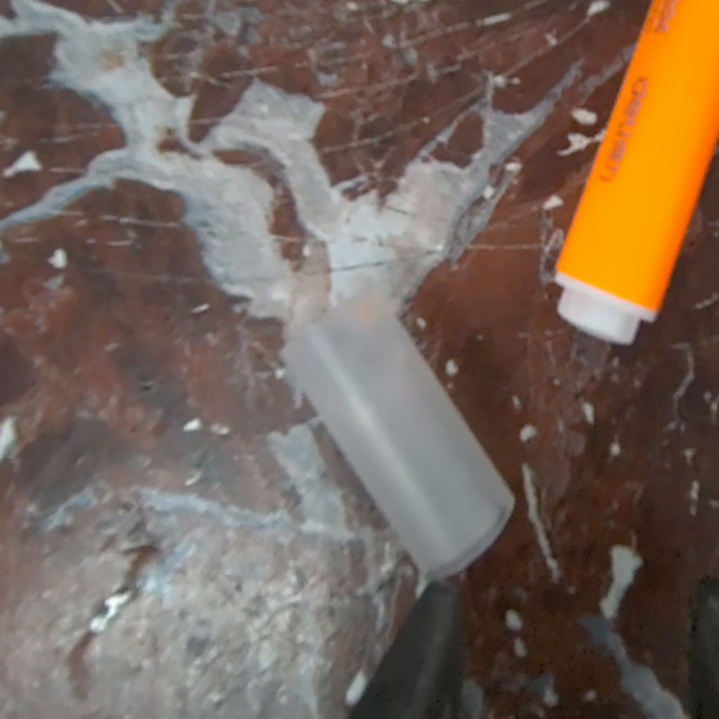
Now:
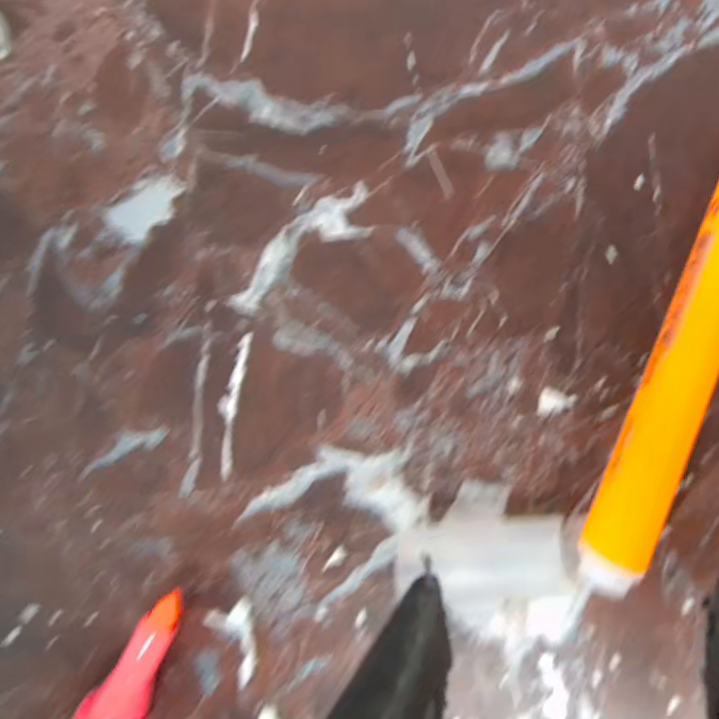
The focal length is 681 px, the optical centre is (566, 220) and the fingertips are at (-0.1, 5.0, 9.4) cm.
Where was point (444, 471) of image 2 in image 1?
[222, 64]
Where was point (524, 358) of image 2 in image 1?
out of view
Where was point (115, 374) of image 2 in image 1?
out of view
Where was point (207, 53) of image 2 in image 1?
out of view
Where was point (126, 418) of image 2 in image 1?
out of view
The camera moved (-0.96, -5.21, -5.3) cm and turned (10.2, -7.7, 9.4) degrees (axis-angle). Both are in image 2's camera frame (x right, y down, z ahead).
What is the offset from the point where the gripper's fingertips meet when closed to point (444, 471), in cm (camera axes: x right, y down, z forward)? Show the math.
In image 1: (222, 64)
Lens distortion: small, but non-square pixels can throw off triangulation
Depth ≈ 16.3 cm
Right of the camera ≈ -2.9 cm
Down from the camera ≈ 5.6 cm
Offset = (right, down, depth) - fingertips = (-2.9, 5.6, 16.3) - (-0.1, 5.0, 9.4) = (-2.8, 0.6, 6.9) cm
Between the fingers? no
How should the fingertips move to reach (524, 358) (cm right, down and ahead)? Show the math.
In image 1: out of view, so can't triangulate
Depth ≈ 16.7 cm
Right of the camera ≈ -1.0 cm
Down from the camera ≈ 3.2 cm
Offset = (right, down, depth) - fingertips = (-1.0, 3.2, 16.7) - (-0.1, 5.0, 9.4) = (-0.9, -1.8, 7.3) cm
Between the fingers? no
